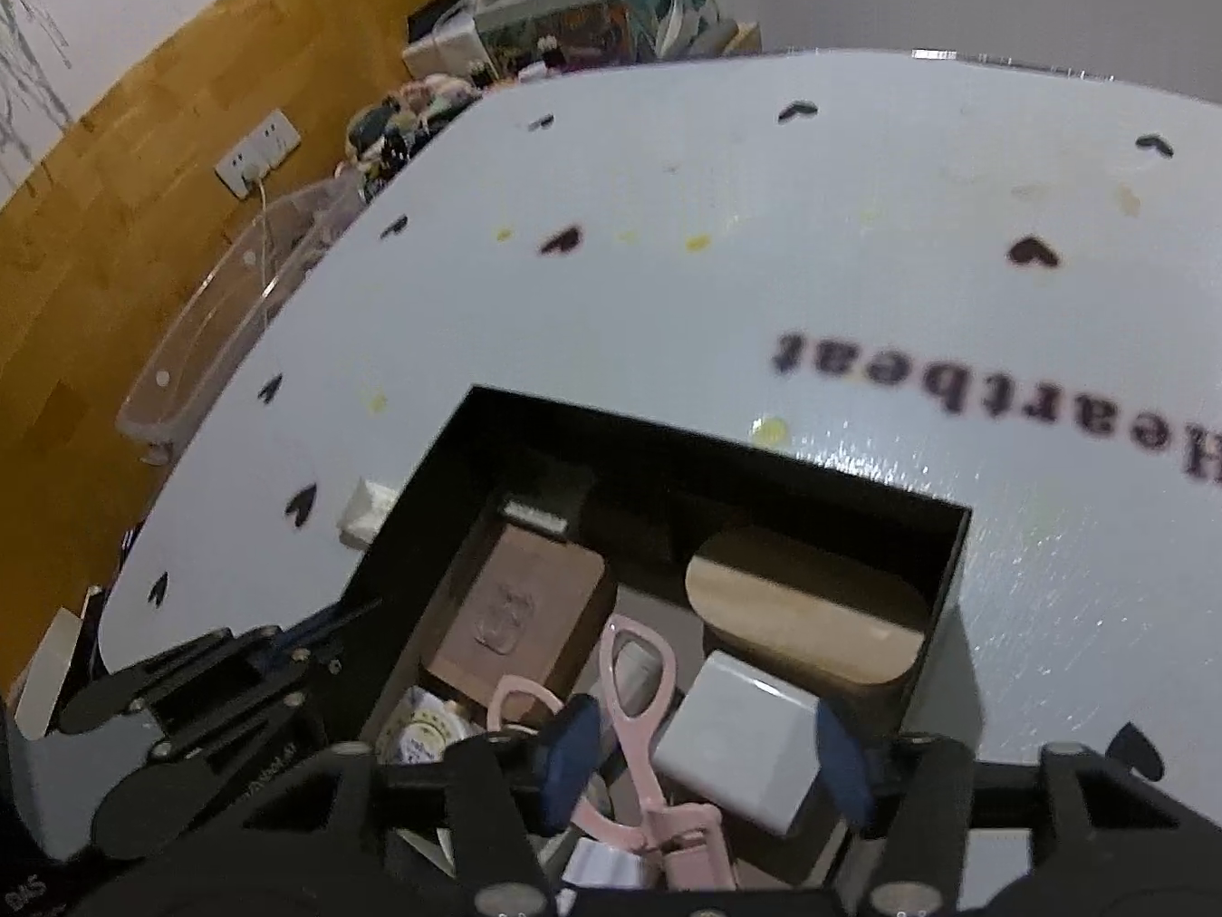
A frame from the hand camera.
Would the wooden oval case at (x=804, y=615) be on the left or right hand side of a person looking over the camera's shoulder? Right.
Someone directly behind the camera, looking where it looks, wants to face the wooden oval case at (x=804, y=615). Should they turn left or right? Right.
